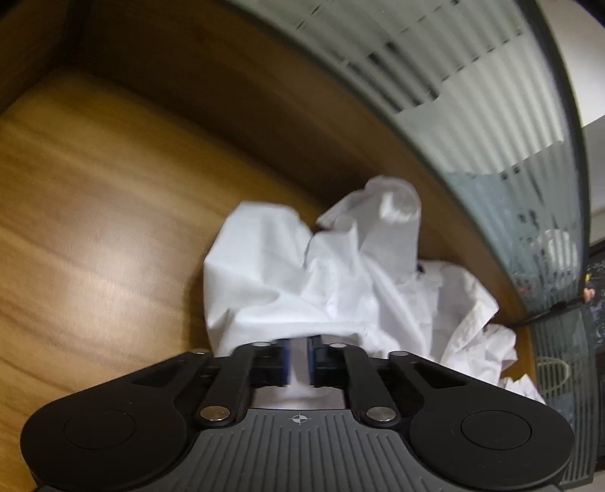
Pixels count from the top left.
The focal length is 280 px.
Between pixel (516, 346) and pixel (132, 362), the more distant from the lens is pixel (516, 346).
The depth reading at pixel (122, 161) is 19.6 centimetres.
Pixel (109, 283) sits 16.2 centimetres from the camera.
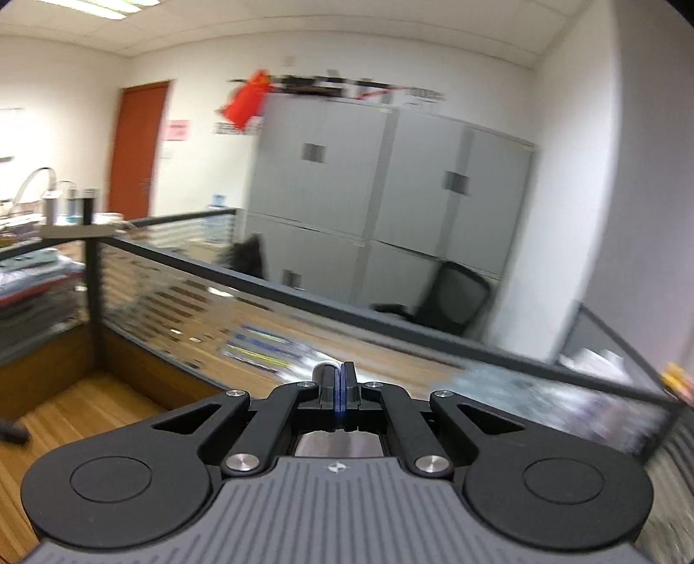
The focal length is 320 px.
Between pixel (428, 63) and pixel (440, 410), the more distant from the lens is pixel (428, 63).
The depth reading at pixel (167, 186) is 336.3 centimetres.
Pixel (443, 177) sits 211.2 centimetres from the camera.
